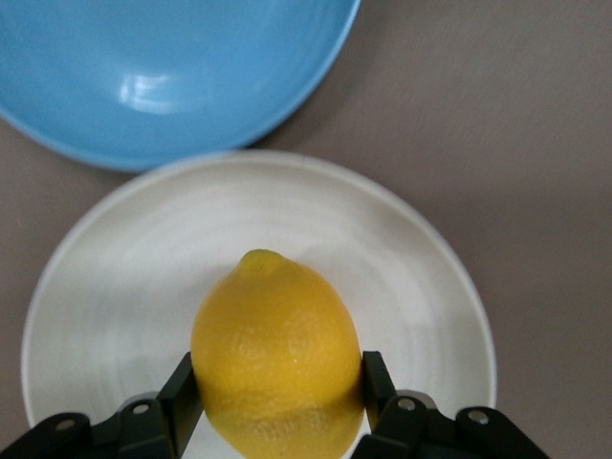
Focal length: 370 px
checking depth order, point (121, 98) or point (292, 323) nearer the camera?
point (292, 323)
For this image, is point (495, 78) less than 92 mm away from the camera? Yes or no?
no
Point (244, 403) vs point (248, 239): is the first one nearer the camera? Yes or no?
yes
Point (404, 416) is how far from the camera?
about 105 mm
Depth reading at point (254, 379)?
about 123 mm
